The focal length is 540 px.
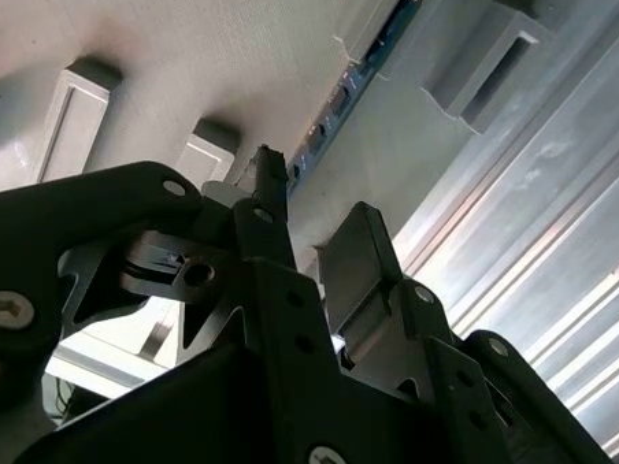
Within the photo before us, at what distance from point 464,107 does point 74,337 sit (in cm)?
20.4

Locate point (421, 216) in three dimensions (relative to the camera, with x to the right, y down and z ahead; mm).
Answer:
(45, -6, 224)

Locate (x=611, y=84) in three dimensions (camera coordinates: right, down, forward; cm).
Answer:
(10.6, -5.2, 19.8)

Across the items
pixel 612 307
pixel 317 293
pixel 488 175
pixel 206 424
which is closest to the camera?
pixel 206 424

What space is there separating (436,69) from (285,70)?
5.1 cm

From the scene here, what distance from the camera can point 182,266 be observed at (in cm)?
10.8

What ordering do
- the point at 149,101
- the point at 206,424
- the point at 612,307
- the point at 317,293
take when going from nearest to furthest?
the point at 206,424 → the point at 317,293 → the point at 149,101 → the point at 612,307

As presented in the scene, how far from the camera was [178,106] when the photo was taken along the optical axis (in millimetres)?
193

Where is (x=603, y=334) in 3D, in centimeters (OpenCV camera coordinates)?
(13.4, 4.7, 25.6)

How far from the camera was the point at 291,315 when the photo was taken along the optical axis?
8.8cm

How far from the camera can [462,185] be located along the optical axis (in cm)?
21.7

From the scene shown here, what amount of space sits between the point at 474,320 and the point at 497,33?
133 mm

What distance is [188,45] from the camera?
0.182 meters

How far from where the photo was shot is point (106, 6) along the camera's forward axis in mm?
175

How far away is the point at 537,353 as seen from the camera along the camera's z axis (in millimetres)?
262

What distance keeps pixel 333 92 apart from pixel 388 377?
11.2 centimetres

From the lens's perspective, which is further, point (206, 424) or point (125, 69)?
point (125, 69)

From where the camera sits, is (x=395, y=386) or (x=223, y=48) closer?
(x=395, y=386)

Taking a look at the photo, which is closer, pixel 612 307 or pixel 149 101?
pixel 149 101

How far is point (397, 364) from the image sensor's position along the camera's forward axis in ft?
0.358

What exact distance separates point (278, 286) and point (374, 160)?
0.399 ft

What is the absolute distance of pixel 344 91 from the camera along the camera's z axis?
0.580ft

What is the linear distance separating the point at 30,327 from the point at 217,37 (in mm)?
138
